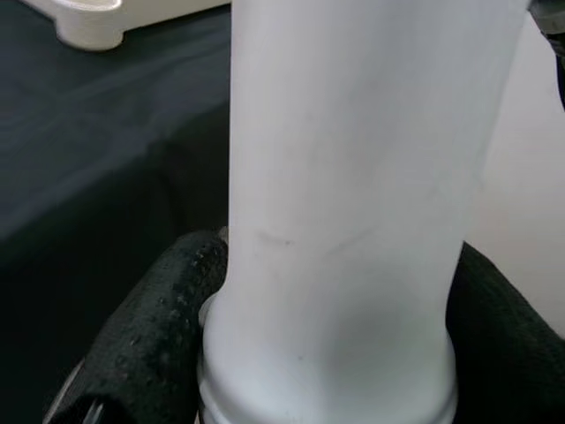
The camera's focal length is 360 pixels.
Distance of the leg seen at (344, 213) from camera < 2cm? Return JSON. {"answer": false}
Between the point at (470, 279) and the leg seen at (344, 213), what's the distance, in cm? Round it. Return JSON. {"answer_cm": 3}
I want to know how far the point at (184, 188) is from the camera. (in cm) Round it. Return JSON. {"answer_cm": 30}
Could you work out the distance between the point at (164, 117) and the point at (184, 188), in cm? Round it. Return JSON. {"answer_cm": 9}
Tell me whether the point at (164, 117) is closer to the camera than the point at (482, 300). Return JSON. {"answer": false}
Give the range difference of the point at (140, 109) relative to the point at (425, 157). (in cm) Round it. Return JSON. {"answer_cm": 29}
How far from the point at (482, 300) is the point at (146, 369), in cm? Round it. Return JSON. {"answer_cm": 6}
